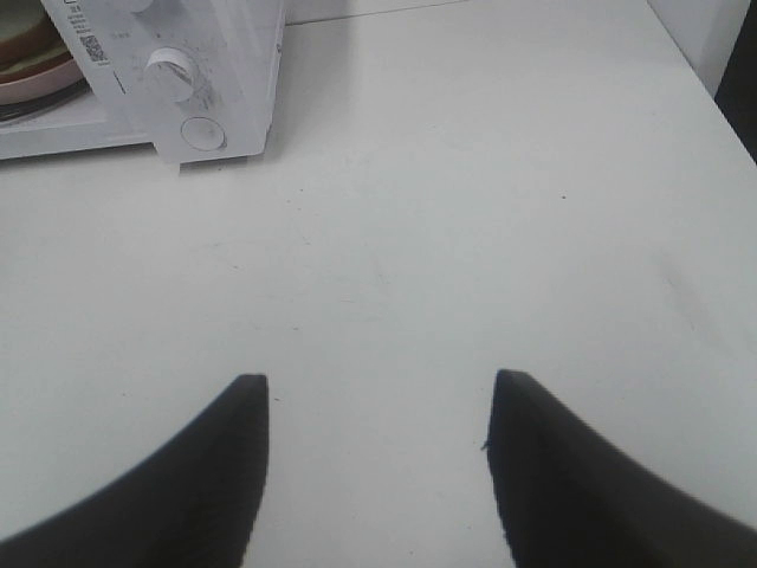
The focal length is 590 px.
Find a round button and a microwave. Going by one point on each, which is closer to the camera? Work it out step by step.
Round button: pixel (204, 135), depth ≈ 50.9 cm
Microwave: pixel (174, 76), depth ≈ 44.6 cm
Compare the depths: 44.6 < 50.9
Closer: microwave
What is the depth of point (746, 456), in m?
0.334
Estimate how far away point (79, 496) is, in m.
0.365
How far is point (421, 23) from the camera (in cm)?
66.7
